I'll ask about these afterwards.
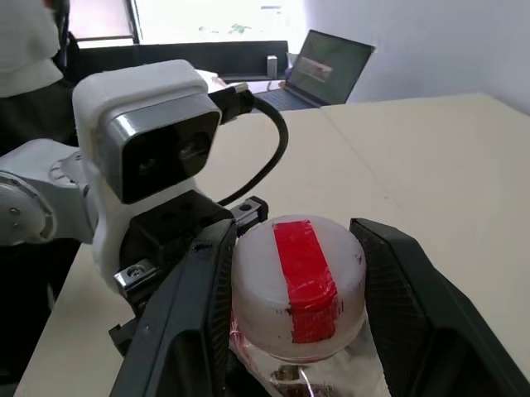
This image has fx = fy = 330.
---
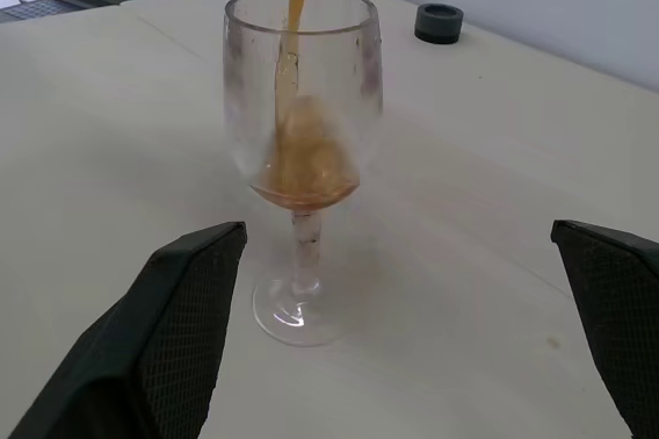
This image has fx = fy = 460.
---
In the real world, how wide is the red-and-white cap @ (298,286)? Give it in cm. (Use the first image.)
3.4 cm
